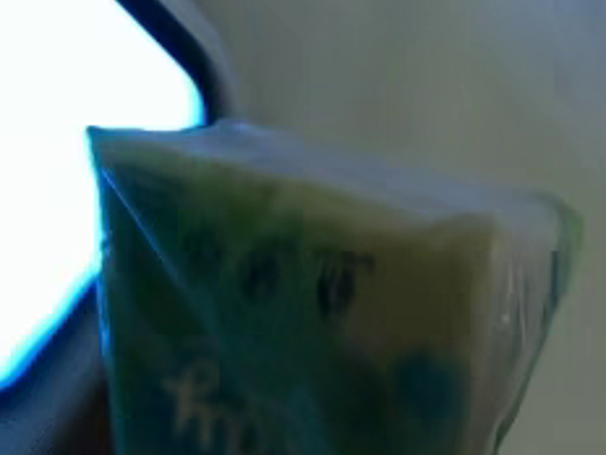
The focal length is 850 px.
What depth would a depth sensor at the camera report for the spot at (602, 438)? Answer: 11.5 inches
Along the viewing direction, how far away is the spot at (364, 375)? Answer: 2.9 inches
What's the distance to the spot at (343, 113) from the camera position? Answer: 9.2 inches
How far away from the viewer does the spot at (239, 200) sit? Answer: 3.1 inches
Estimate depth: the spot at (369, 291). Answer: 2.9 inches
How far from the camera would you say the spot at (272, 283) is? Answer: 3.1 inches
